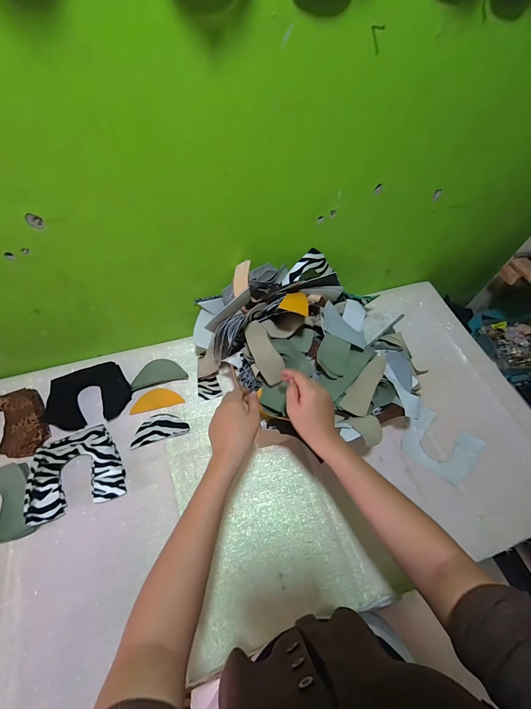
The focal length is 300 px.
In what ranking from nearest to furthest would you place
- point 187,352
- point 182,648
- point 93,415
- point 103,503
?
1. point 182,648
2. point 103,503
3. point 93,415
4. point 187,352

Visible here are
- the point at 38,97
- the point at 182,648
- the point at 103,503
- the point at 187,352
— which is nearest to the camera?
the point at 182,648

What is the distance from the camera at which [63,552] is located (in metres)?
0.501

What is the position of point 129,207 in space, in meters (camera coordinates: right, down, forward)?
(-0.210, -0.226, 0.456)

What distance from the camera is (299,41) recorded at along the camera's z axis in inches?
13.59

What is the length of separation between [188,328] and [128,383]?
7.02 inches

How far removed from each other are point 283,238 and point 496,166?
18.59 inches

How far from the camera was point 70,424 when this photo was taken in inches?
23.72

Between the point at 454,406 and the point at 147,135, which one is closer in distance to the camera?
the point at 147,135

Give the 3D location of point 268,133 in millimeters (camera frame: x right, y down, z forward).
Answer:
(4, -313, 420)

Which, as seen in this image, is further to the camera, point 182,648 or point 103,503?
point 103,503

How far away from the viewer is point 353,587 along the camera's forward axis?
490 mm

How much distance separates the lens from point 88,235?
0.467 metres

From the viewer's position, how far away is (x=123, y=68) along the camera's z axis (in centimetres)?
32.4

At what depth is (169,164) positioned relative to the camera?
42.0 cm

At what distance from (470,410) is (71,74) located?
2.907 ft

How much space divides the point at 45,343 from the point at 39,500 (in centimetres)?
29.7

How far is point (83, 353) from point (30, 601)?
442 millimetres

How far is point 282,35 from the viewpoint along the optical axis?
33.5 cm

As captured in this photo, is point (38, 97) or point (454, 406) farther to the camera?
point (454, 406)

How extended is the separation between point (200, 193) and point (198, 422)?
0.422 metres

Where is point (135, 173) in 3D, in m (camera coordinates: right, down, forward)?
(-0.185, -0.256, 0.419)

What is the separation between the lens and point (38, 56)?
0.981ft
